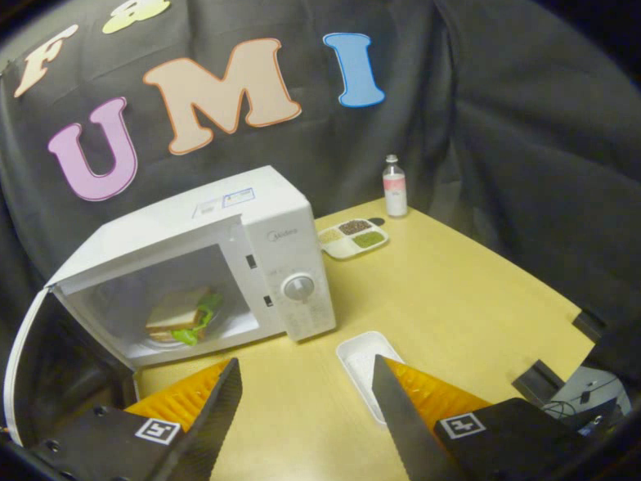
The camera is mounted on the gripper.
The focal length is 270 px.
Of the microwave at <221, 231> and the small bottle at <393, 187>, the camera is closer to the microwave.
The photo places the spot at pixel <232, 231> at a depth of 30.4cm.
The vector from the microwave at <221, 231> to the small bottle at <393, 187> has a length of 49.9cm.
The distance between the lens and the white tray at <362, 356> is 34.2cm.
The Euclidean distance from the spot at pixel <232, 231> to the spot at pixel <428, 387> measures 27.7cm.
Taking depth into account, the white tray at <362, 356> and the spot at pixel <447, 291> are 21.2cm apart.
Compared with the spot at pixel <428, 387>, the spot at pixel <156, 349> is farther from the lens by 25.8cm.
